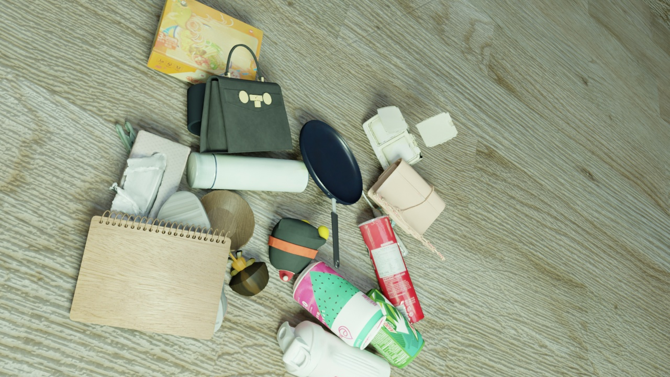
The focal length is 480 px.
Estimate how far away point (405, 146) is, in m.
1.024
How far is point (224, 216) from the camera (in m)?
0.867
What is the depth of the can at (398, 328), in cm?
94.7
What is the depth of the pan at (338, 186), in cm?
97.2
